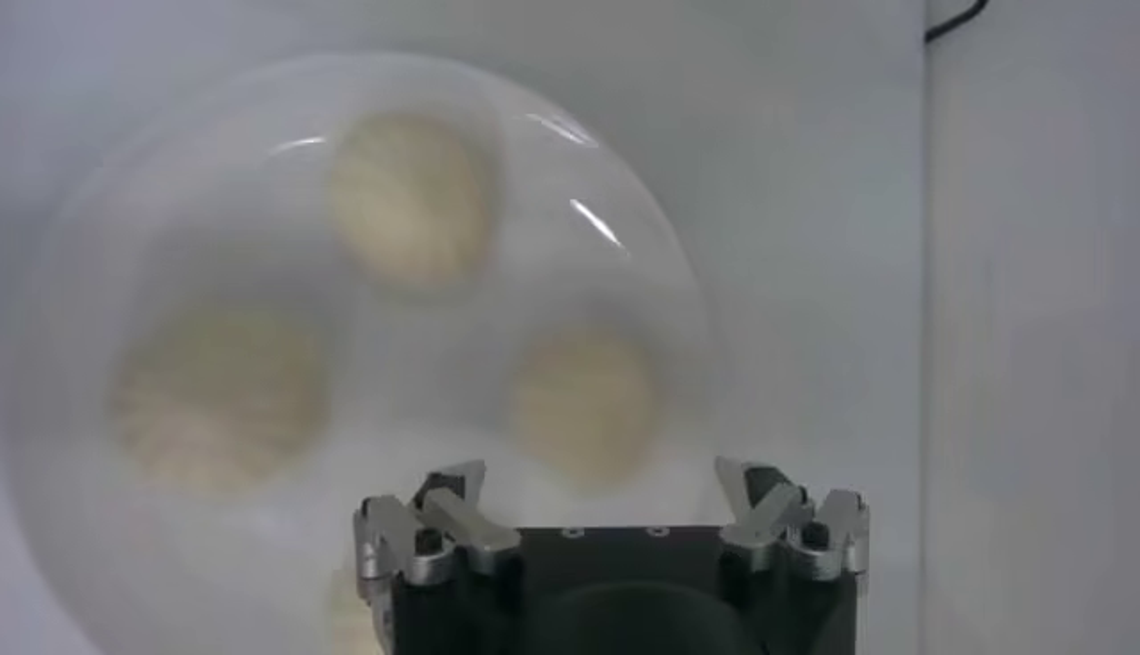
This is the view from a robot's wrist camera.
How broad is the baozi seen at (585,401)? Use centimetres. No need to be exact. Number only.
8

What's the distance to the baozi seen at (585,401) from the camera position? Use centimetres. No need to be exact. Number only.
31

